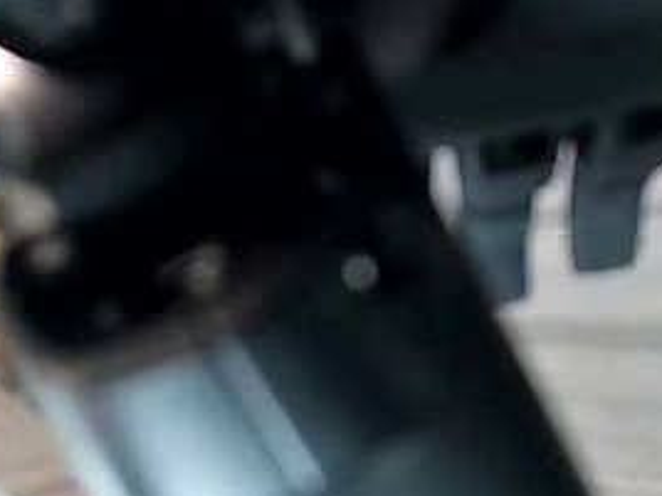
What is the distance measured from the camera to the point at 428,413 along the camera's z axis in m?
0.064

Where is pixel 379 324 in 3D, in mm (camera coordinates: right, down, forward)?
(4, 7, 63)

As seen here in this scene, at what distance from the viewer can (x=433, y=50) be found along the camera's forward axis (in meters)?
0.075

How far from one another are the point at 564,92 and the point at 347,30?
31 millimetres

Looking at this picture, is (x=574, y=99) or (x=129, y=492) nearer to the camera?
(x=129, y=492)

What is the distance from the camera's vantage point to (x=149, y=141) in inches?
2.48

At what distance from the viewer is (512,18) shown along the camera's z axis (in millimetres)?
71

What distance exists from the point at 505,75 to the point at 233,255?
39 millimetres

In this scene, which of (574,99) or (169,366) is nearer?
(169,366)

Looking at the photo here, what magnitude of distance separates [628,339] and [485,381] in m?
0.754

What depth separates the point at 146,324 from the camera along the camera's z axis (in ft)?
0.195

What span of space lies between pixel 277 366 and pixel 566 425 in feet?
2.705

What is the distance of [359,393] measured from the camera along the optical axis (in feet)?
0.202

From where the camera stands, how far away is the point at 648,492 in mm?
745

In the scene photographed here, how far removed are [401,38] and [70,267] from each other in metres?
0.037

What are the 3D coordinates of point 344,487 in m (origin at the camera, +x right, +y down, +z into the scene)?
(0.001, 0.020, 0.062)

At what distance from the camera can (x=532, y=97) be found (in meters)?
0.088

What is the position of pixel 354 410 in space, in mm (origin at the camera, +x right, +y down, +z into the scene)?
(2, 14, 61)

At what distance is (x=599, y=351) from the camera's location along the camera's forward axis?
78.8 cm

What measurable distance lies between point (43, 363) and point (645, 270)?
0.764m

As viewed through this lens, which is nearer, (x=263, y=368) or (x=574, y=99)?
(x=263, y=368)
